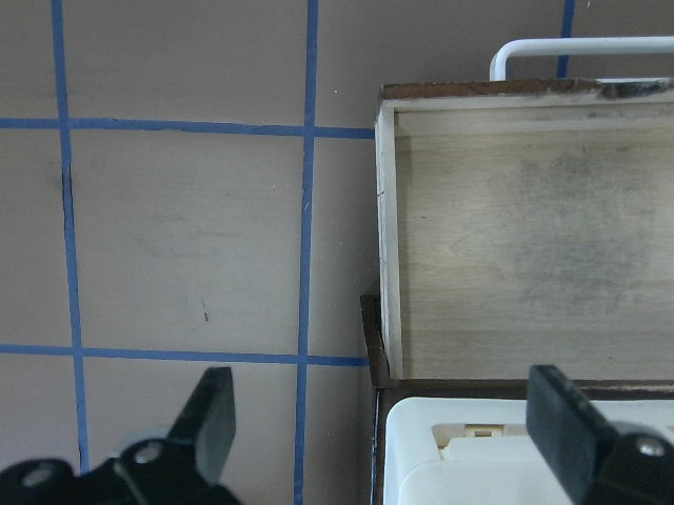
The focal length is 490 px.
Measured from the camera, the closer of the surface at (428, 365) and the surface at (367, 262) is the surface at (428, 365).
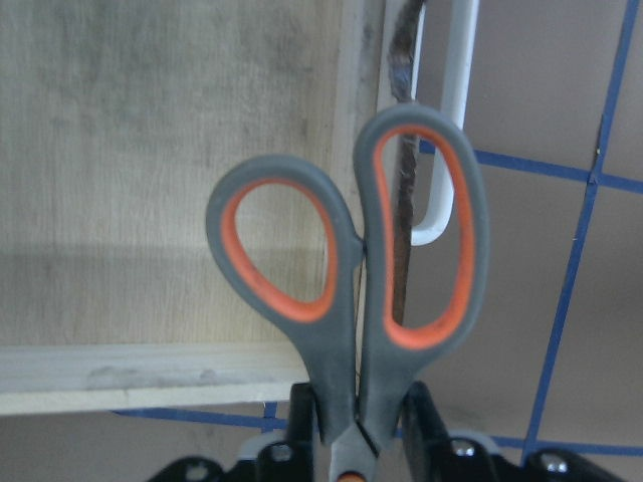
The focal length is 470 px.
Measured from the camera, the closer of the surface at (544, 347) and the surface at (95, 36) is the surface at (95, 36).
